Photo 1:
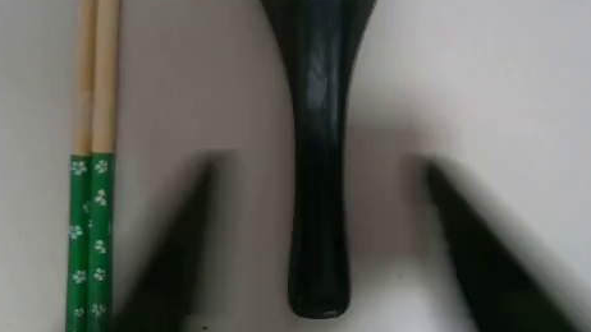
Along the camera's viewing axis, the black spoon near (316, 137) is 0.139 m out.
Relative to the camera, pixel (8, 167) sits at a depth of 0.158 m.
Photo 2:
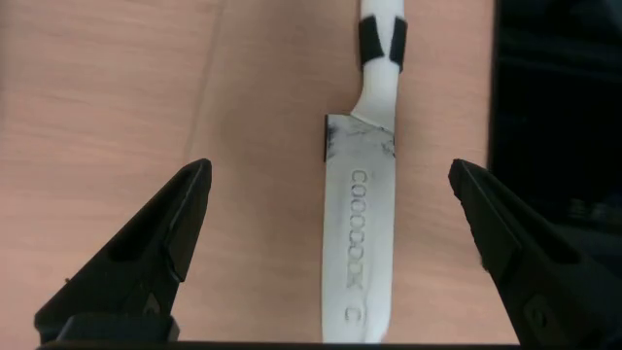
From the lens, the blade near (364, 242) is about 0.199 m away.
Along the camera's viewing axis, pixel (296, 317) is 0.199 m out.
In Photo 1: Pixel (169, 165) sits 0.161 m from the camera.
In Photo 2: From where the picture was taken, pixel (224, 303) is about 0.200 m away.
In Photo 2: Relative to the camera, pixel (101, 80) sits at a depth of 0.230 m.
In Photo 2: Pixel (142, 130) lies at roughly 0.223 m from the camera.
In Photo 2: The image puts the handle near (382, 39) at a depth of 0.223 m.
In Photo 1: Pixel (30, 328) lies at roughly 0.156 m from the camera.
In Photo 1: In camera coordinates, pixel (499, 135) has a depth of 0.163 m.
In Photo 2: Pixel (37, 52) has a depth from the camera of 0.231 m.
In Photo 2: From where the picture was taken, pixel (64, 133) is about 0.220 m away.
